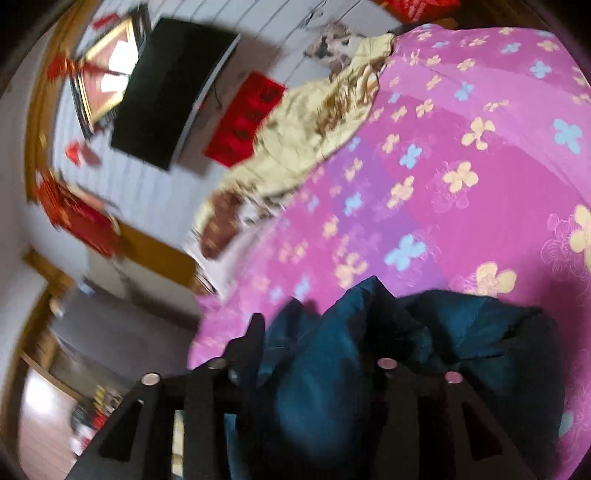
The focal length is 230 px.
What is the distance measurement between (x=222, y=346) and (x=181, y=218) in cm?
92.3

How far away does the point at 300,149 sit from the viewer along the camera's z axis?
75.1 centimetres

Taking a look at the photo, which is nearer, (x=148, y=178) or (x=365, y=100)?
(x=365, y=100)

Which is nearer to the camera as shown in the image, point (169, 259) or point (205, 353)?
point (205, 353)

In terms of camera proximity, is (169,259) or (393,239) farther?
(169,259)

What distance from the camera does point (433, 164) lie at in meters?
0.200

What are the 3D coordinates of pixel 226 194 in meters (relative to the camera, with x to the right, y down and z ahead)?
(-0.256, -0.245, 0.773)

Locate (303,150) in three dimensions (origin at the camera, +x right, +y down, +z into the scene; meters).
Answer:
(0.022, -0.396, 0.743)

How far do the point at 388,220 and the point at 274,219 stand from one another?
0.527 metres

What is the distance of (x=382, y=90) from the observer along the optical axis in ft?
1.339

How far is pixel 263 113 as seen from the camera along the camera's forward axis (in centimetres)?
88.4

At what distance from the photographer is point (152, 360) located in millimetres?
1205

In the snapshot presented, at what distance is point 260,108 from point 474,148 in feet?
3.251

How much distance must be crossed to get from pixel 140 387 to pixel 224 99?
1137mm

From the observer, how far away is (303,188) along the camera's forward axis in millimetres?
587

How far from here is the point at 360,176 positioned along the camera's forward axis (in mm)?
340

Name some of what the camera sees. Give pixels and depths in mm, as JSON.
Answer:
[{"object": "teal jacket", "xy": [332, 369], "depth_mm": 70}]

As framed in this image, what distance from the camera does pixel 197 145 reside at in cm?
95.9
